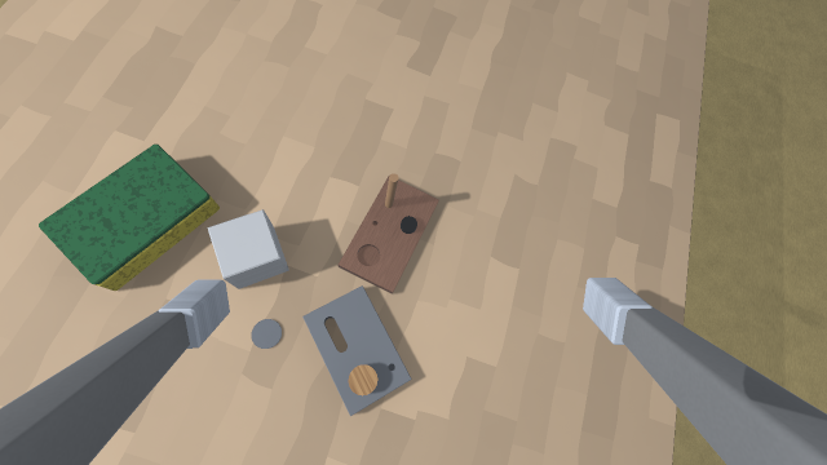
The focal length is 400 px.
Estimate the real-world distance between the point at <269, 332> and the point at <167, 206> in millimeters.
130
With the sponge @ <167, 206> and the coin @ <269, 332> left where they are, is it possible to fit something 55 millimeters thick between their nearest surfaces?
Yes.
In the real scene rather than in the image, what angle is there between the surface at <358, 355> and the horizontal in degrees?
0
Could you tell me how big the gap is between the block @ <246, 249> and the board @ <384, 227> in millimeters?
42
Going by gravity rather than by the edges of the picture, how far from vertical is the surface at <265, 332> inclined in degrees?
90
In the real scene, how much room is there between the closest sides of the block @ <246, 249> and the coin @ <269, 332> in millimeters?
32
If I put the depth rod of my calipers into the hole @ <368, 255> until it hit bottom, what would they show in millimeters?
5
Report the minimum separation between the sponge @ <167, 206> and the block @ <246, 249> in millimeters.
27
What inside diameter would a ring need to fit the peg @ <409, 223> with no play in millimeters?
15
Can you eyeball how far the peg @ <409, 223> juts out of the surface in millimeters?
7
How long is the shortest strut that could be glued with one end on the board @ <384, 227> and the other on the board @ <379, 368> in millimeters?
7
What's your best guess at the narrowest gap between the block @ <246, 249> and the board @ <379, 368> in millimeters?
43
